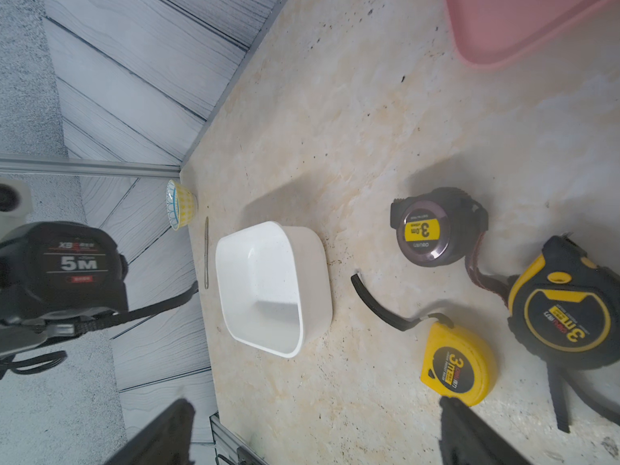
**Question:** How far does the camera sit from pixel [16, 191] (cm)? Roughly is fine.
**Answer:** 23 centimetres

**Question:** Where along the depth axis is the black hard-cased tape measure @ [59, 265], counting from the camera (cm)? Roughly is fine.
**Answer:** 18 centimetres

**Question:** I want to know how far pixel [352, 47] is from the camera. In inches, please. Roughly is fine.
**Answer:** 12 inches

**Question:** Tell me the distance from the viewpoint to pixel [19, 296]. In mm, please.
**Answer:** 167 millimetres

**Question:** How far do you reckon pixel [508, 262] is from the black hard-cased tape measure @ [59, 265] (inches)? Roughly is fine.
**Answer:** 13 inches

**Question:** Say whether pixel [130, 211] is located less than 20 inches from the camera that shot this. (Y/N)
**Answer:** N

